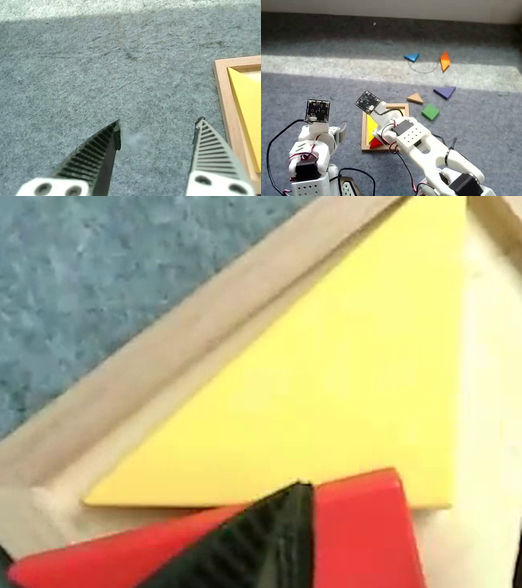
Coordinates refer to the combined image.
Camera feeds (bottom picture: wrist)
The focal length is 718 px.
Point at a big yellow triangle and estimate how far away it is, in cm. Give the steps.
Pixel: (348, 384)
Endpoints: (271, 325), (438, 507)
Apparent size = sqrt((438 - 271)^2 + (507 - 325)^2) = 247 px
True size ≈ 4.7 cm
Distance from the camera = focal length * true size / apparent size = 718 * 4.7 / 247 = 13.7 cm
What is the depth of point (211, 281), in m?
0.134
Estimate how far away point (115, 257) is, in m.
0.141
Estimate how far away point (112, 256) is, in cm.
14.1
